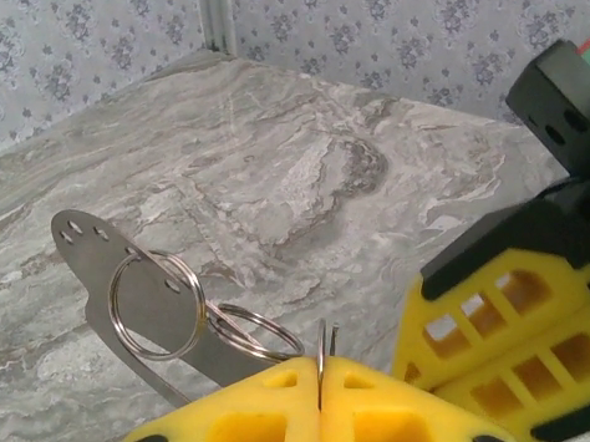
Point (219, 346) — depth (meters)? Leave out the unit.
0.114
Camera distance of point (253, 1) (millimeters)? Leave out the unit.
823
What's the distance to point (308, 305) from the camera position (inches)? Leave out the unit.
16.0
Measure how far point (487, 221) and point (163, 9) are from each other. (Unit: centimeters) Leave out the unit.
78.5
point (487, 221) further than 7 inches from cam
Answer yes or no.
no
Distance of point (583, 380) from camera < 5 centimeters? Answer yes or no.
no
